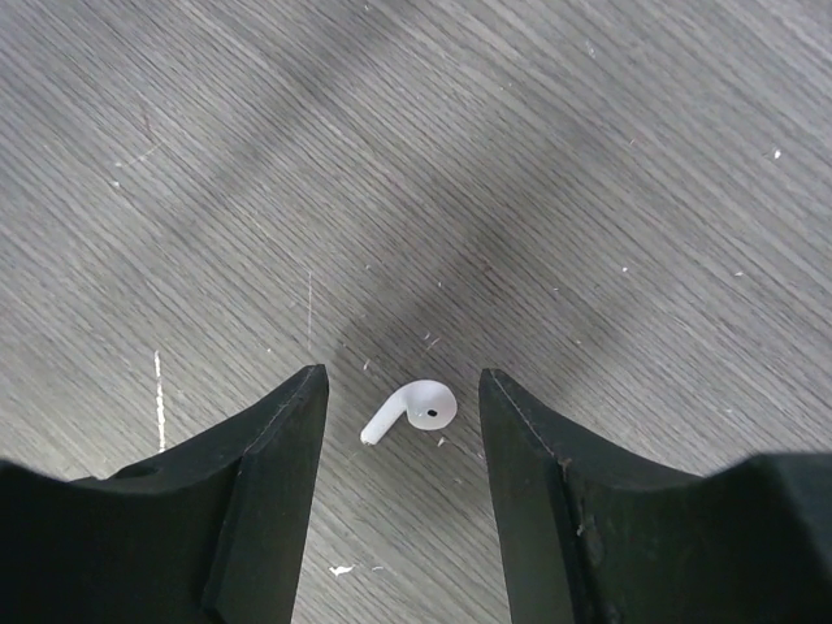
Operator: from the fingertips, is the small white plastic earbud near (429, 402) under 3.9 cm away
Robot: Yes.
